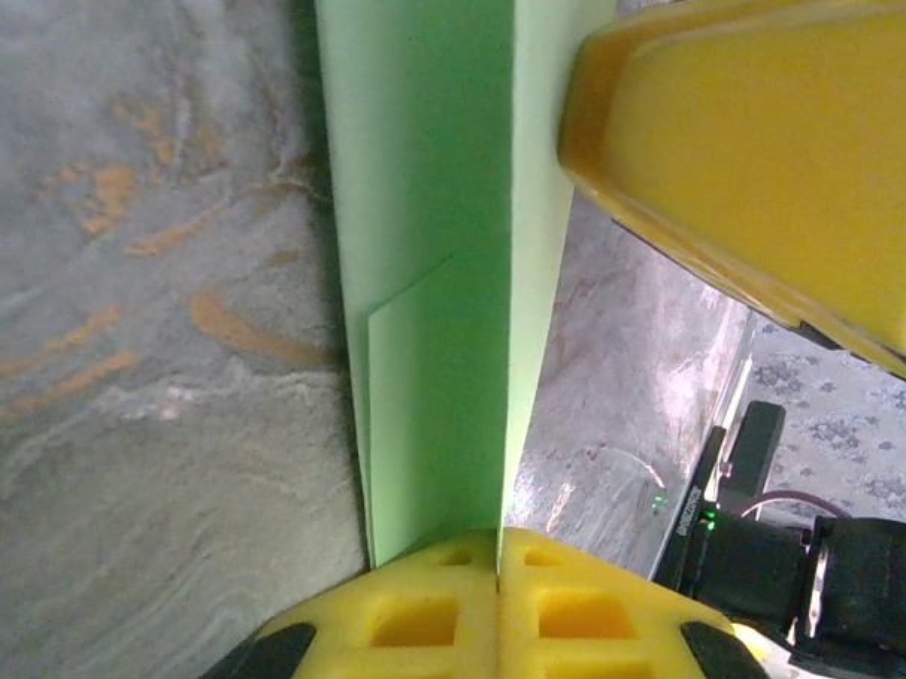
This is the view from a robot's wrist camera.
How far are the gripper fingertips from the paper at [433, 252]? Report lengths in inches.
2.1

